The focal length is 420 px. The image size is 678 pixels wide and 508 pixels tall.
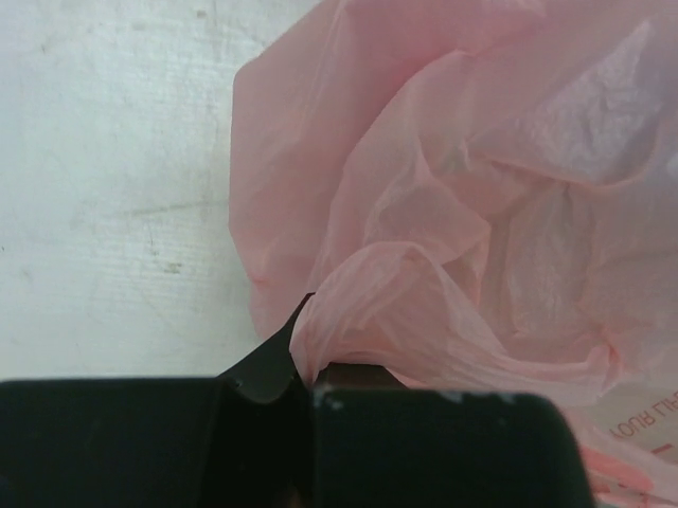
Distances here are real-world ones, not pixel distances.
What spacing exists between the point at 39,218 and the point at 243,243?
0.10 metres

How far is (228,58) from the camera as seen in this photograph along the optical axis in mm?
209

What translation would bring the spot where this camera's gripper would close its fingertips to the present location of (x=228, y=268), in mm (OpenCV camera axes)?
(-56, -12, 87)

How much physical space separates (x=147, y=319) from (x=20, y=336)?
0.222 feet

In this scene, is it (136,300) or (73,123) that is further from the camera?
(136,300)

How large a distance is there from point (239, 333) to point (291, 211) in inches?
3.30

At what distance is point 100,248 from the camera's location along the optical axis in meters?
0.22

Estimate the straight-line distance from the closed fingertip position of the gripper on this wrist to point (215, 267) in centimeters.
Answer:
10.7

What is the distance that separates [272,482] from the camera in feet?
0.20

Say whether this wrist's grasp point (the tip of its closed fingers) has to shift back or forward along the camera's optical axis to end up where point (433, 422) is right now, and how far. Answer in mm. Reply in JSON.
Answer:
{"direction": "back", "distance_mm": 117}

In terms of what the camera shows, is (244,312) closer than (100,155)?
No

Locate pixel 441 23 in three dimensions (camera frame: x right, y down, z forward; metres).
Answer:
(0.050, -0.112, 0.197)

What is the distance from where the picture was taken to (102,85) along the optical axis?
203 mm

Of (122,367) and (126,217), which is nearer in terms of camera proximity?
(126,217)

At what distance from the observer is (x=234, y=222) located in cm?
22.5

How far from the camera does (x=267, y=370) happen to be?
8.2 centimetres

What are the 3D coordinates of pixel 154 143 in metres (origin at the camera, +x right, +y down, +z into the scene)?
(-0.094, -0.060, 0.213)

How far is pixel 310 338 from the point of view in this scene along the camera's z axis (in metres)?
0.10

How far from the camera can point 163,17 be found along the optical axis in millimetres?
200

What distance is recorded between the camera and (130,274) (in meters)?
0.23

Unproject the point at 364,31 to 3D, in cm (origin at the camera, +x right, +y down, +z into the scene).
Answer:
(1.3, -10.7, 19.5)

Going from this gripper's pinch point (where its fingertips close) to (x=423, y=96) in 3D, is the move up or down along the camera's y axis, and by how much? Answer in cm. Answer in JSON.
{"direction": "up", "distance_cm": 9.2}

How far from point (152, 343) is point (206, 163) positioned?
10.8 cm

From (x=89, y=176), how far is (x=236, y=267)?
88 millimetres
